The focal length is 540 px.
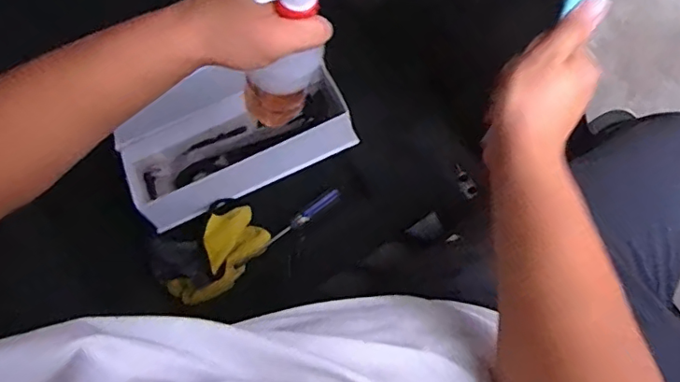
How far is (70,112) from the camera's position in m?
0.400

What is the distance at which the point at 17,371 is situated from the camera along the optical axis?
0.268m

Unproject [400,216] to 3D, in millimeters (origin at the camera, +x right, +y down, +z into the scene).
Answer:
(82, 35, 735)

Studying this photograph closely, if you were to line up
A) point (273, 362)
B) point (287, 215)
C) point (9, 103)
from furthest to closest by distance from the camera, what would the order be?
point (287, 215) > point (9, 103) > point (273, 362)

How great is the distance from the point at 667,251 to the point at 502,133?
308mm

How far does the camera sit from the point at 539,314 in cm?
34.5

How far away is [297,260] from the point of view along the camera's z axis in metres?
0.741

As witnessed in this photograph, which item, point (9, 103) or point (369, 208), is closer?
point (9, 103)

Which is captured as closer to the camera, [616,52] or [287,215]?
[287,215]

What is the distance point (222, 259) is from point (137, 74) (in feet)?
1.149

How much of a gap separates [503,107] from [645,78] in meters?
1.161

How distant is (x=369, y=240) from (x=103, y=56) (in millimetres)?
438

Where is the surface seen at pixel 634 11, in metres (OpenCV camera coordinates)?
(0.763, -0.464, 1.402)

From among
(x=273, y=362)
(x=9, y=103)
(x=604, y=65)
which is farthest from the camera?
(x=604, y=65)

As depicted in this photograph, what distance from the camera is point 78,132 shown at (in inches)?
16.21

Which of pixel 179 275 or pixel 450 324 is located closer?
pixel 450 324

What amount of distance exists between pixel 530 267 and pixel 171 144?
0.566 metres

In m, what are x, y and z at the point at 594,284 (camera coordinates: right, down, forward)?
(0.160, 0.059, 0.339)

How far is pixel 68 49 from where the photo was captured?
402 mm

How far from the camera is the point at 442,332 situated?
414mm

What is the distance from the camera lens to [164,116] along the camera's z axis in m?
0.739

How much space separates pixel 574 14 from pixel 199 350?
35.9 cm

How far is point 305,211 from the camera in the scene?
762mm
